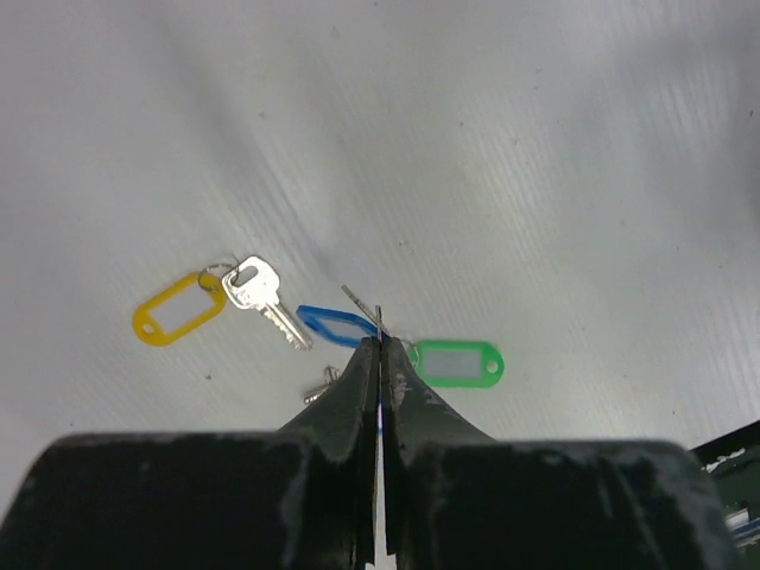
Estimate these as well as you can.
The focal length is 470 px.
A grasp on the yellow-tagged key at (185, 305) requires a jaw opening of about 0.8 in.
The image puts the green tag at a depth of 9.2 in.
